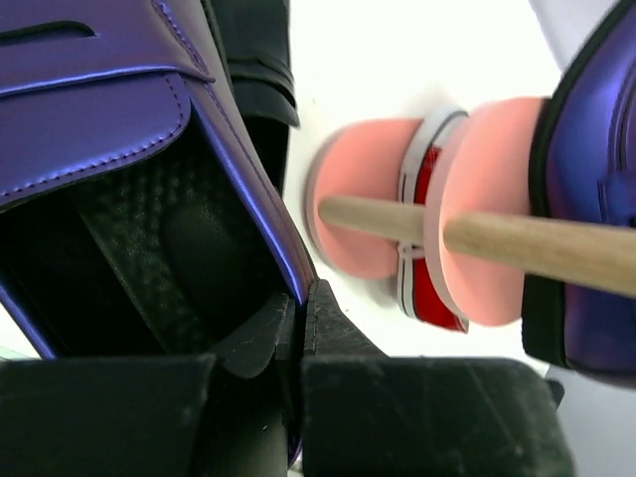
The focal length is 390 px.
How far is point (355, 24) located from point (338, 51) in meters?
0.036

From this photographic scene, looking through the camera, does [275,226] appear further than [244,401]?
Yes

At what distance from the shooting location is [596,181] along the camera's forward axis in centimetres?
27.1

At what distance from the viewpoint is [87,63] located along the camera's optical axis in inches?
3.43

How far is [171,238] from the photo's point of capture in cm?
14.1

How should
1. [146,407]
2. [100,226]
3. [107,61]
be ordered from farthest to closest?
[100,226] > [107,61] > [146,407]

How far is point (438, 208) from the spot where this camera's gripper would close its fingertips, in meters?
0.139

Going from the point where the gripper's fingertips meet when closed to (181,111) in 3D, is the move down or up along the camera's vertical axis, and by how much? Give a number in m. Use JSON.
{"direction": "up", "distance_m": 0.048}

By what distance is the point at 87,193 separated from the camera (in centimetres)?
13.2

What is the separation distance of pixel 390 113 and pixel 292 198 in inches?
6.23

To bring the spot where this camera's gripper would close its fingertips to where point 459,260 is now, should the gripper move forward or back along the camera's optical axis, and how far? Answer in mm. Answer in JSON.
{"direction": "forward", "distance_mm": 120}

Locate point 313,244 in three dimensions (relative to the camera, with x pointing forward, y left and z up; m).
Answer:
(0.426, 0.008, -0.001)

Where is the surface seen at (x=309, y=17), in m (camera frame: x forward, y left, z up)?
(0.381, 0.011, 0.224)

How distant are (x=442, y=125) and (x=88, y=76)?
38.8 centimetres

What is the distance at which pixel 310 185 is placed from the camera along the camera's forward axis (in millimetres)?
402

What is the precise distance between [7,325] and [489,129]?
38.5 centimetres

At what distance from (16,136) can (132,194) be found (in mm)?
55

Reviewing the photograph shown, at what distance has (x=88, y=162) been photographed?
85 mm

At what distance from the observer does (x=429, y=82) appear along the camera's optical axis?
18.74 inches

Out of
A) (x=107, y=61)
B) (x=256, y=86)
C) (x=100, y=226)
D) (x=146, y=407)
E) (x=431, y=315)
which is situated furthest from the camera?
(x=431, y=315)

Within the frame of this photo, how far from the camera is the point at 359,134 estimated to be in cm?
40.8

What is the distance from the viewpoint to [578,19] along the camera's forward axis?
1.793ft

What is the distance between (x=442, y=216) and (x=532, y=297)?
122 mm

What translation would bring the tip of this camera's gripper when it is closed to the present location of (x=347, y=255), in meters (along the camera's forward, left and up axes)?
(0.278, -0.035, 0.003)

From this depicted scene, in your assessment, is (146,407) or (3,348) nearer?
(146,407)

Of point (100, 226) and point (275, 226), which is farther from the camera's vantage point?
point (100, 226)

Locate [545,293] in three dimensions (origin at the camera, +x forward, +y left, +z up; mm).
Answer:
(300, -174, -39)
